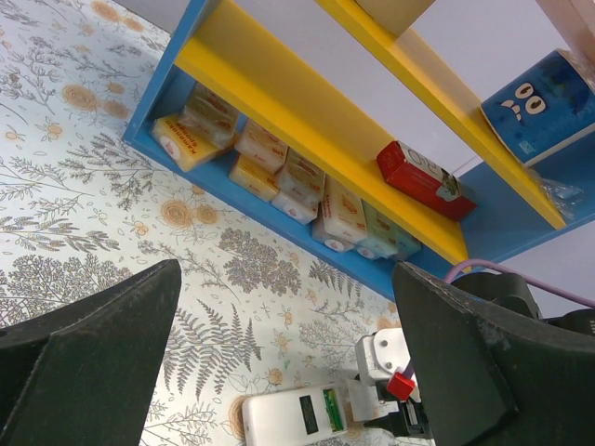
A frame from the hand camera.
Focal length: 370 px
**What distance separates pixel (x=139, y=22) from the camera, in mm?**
I'd say 580 mm.

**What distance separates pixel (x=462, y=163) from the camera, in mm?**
I'd say 993 mm.

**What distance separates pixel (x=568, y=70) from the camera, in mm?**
I'd say 404 mm.

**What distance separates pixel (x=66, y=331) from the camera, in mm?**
I'd say 78 mm.

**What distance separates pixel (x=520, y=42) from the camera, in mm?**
I'd say 699 mm.

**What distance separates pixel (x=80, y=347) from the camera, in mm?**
I'd say 80 mm.

